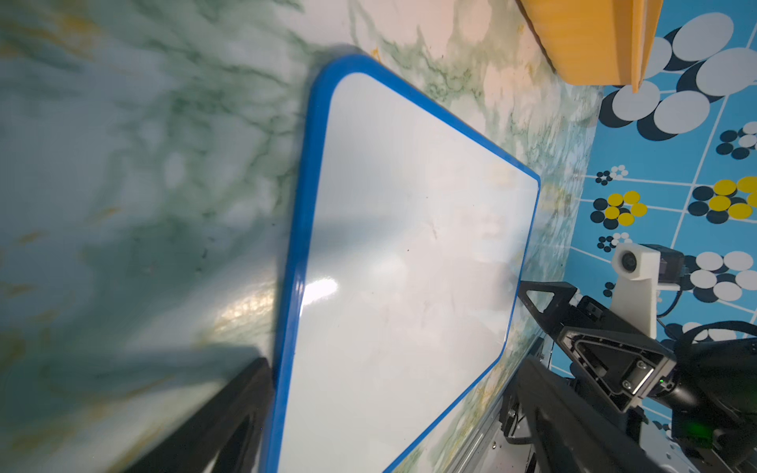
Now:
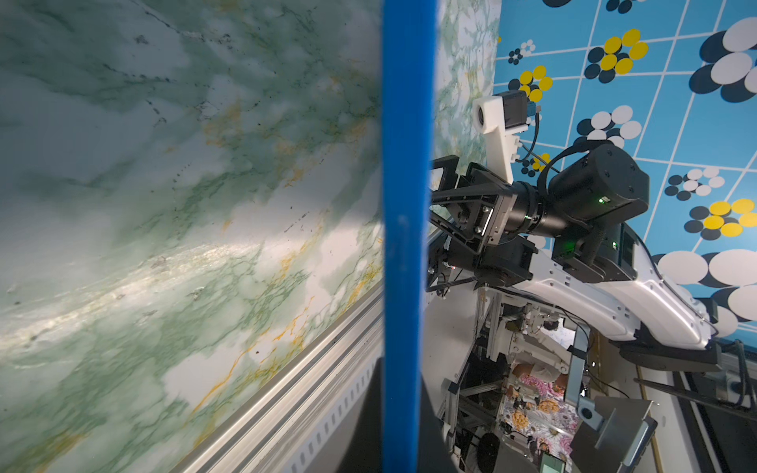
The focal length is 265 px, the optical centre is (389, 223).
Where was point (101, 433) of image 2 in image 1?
out of view
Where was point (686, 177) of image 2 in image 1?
out of view
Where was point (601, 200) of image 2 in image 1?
moved
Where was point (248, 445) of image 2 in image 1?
out of view
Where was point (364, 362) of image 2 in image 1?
out of view
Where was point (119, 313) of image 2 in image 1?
out of view
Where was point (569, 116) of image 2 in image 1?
hidden
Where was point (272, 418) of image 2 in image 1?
out of view
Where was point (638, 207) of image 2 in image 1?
moved
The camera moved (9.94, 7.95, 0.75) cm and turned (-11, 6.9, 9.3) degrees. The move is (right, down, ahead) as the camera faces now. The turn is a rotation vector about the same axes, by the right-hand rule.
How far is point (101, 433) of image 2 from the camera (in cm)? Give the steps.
Match in image 1: out of view, so can't triangulate
Depth ≈ 14.3 cm
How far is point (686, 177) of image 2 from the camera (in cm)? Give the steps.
Match in image 1: out of view, so can't triangulate
Depth ≈ 55.2 cm
